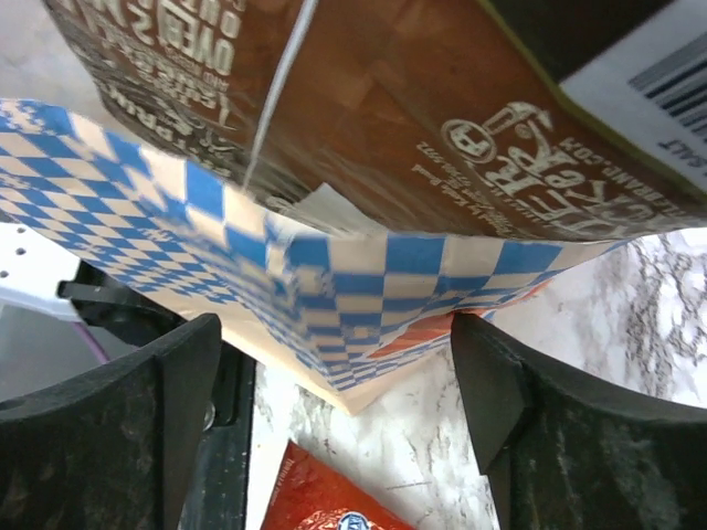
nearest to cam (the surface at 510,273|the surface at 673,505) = the surface at 673,505
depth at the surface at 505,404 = 9.9 cm
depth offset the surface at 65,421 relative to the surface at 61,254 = -23.6 cm
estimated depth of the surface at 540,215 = 8.4 cm
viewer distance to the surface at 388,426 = 31.7 cm
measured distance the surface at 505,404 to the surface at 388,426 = 23.4 cm
